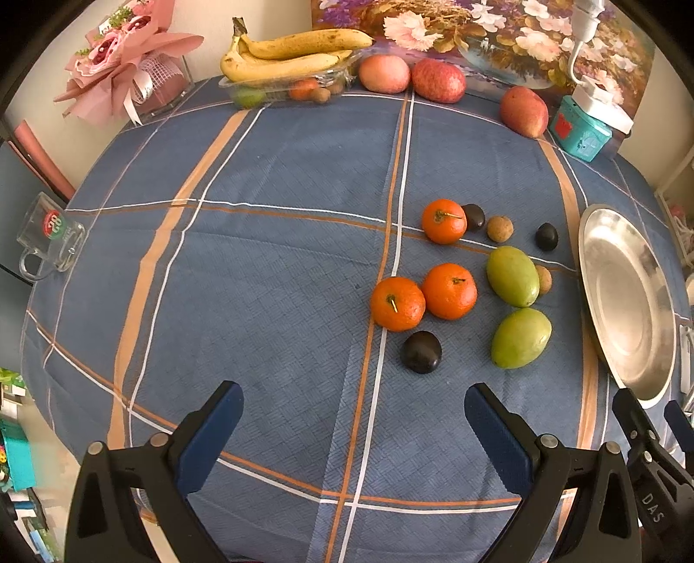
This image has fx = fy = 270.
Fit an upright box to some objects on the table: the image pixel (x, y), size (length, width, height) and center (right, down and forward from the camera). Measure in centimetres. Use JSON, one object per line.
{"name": "black round fruit", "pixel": [421, 352], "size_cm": [2.6, 2.5, 1.7], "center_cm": [4.9, 4.7, 16.9]}

